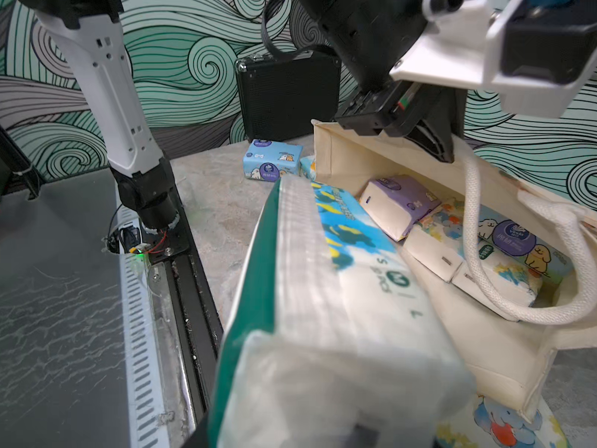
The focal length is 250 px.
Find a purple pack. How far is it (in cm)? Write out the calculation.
Position in the image: (397, 206)
Opposite edges: (376, 179), (417, 221)
Apparent size = √((417 - 376)² + (221 - 179)²) = 59 px
Real size ≈ 7.7 cm
Depth = focal length · real size / apparent size = 250 · 7.7 / 59 = 32.6 cm
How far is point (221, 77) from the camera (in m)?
0.710
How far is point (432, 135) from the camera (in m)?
0.204
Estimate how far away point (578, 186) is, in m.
0.538
